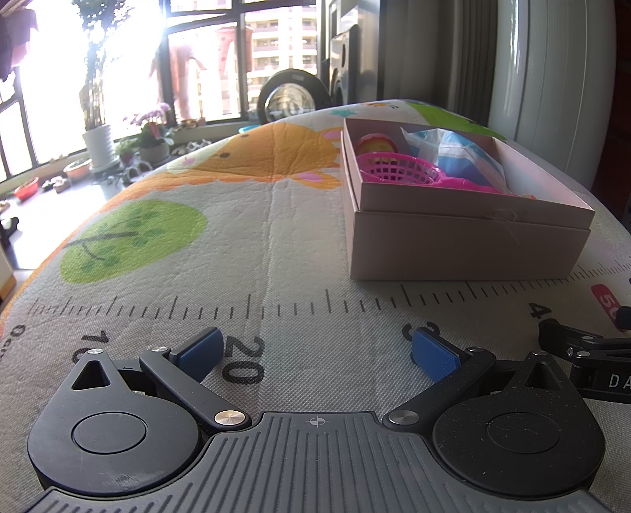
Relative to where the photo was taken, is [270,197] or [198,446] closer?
[198,446]

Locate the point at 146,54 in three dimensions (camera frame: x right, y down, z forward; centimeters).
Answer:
(-143.8, -175.0, 174.1)

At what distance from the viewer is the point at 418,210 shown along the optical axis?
0.152m

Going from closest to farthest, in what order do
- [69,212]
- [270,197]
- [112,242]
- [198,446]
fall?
1. [198,446]
2. [112,242]
3. [270,197]
4. [69,212]

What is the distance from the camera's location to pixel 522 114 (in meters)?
0.473

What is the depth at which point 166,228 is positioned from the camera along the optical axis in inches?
9.48

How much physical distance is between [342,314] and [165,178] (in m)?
0.293

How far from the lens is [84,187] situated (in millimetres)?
1789

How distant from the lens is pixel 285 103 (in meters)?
1.519

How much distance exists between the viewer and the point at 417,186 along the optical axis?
0.144m

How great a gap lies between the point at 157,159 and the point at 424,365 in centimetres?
235.1

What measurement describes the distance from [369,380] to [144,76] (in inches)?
111.01

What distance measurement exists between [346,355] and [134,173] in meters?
2.180

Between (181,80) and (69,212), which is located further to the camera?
(181,80)

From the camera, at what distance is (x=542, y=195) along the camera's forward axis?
0.206 metres

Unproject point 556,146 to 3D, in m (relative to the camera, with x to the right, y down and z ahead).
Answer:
(0.522, -0.246, 0.442)

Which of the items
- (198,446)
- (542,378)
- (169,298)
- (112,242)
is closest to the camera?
(198,446)

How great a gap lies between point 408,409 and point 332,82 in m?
1.597

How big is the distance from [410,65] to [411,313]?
0.738 meters

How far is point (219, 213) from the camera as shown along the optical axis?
26.0 centimetres

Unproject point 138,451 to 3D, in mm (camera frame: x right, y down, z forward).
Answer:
(-37, 40, 44)

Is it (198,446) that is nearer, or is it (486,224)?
(198,446)

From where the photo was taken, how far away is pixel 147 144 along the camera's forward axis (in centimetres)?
185.8
